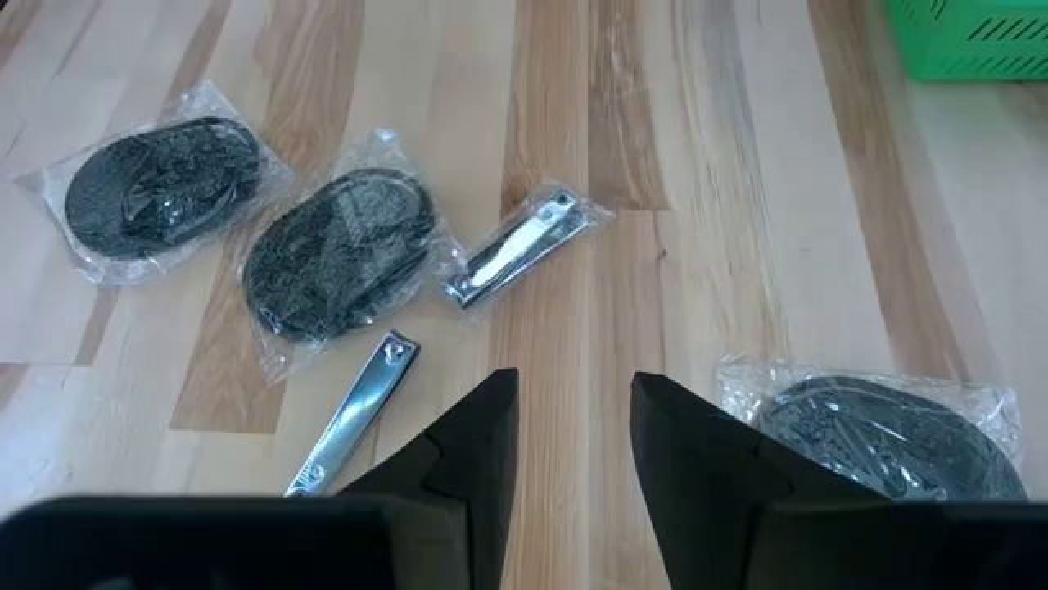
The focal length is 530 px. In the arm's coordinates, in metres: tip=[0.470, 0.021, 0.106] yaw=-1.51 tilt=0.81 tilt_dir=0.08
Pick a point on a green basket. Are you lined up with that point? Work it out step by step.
Green basket: pixel (970, 40)
Going straight down, the gripper lands at: (558, 470)
Offset right in the picture ≈ 0.207 m
Offset up in the picture ≈ 0.198 m
Picture right, in the arm's axes = (cos(yaw), sin(yaw)) = (cos(-1.51), sin(-1.51)) = (0.061, -0.998)
Picture up, in the arm's axes = (-sin(yaw), cos(yaw)) = (0.998, 0.061)
Move = offset right × picture right + offset up × picture up = 0.207 × (0.061, -0.998) + 0.198 × (0.998, 0.061) = (0.210, -0.195) m
Goal = tip + move = (0.470, 0.021) + (0.210, -0.195) = (0.680, -0.174) m
Distance to move = √(0.210² + (-0.195)²) = 0.287 m
Lined up (within 0.02 m)? 0.287 ≥ 0.02, so no
